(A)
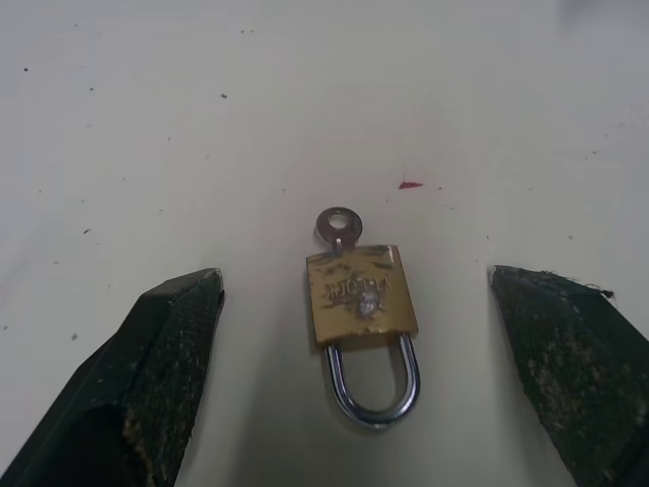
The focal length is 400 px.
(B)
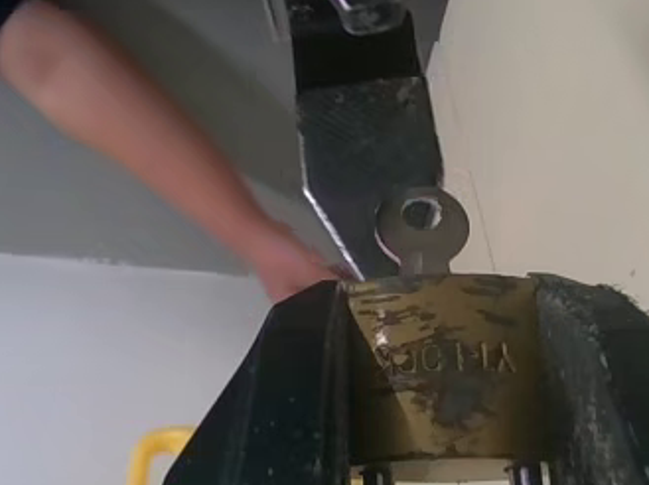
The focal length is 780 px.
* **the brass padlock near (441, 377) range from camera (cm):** 8.7
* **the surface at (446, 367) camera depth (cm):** 8.7
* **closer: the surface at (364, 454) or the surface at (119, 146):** surface at (364, 454)
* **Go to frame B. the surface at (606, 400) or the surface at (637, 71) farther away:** surface at (637, 71)
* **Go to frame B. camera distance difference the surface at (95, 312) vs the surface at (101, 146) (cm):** 16.8
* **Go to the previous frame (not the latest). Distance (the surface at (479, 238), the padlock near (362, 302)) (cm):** 4.2
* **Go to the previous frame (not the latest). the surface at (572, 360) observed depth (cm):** 6.9
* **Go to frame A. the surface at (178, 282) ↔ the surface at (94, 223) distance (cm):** 5.1
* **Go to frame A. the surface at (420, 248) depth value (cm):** 11.1
